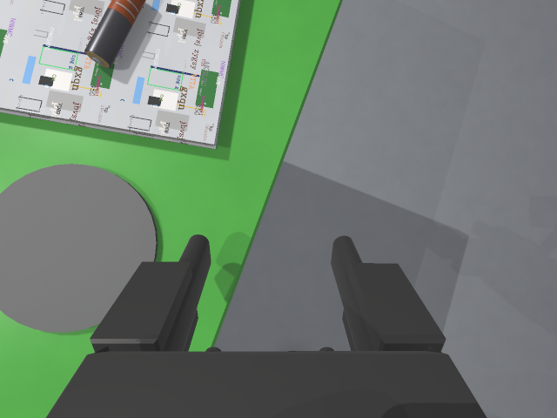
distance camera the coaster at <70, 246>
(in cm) 16.9 centimeters.
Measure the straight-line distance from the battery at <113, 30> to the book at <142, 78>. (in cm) 2.7 centimeters.
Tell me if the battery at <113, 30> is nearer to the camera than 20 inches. Yes.
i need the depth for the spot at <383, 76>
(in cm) 93.1 centimeters.
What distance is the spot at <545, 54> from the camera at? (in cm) 101.7 centimeters.
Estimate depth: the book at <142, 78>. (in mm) 177 millimeters.
